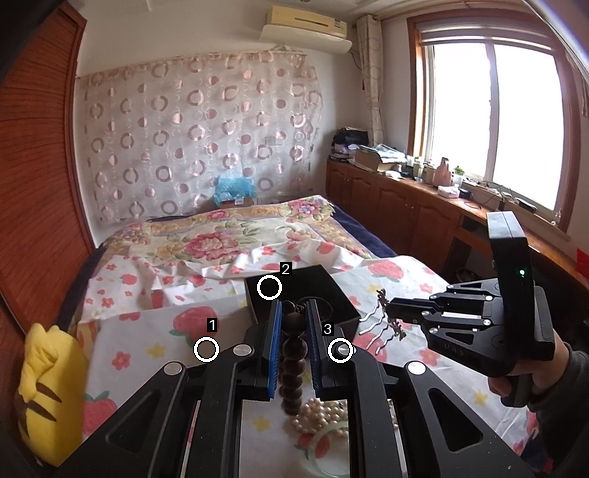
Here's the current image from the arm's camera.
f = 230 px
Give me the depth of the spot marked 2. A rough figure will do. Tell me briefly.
34 cm from the camera.

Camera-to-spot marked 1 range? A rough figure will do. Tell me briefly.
Looks like 28 cm.

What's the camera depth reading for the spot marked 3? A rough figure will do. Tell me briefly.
Roughly 7 cm.

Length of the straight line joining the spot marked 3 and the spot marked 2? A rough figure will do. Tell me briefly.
~28 cm

